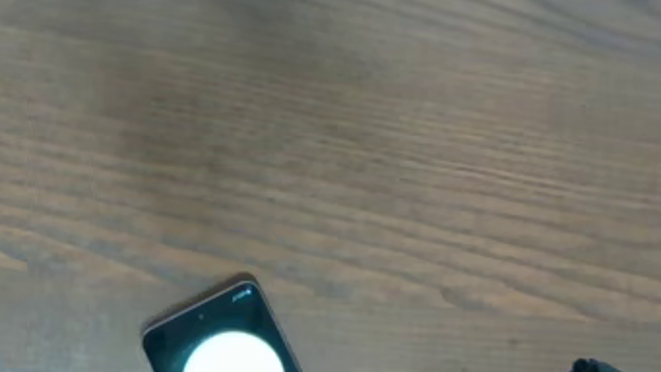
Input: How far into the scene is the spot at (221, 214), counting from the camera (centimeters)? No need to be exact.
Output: Its depth is about 37 cm.
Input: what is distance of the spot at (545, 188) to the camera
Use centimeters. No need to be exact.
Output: About 43 cm.
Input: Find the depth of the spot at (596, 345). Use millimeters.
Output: Approximately 411 mm.
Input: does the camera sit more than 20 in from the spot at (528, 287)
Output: No.
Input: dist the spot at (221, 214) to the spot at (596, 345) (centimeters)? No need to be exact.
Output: Approximately 25 cm.
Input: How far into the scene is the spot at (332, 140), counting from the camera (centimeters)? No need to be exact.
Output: 40 cm.
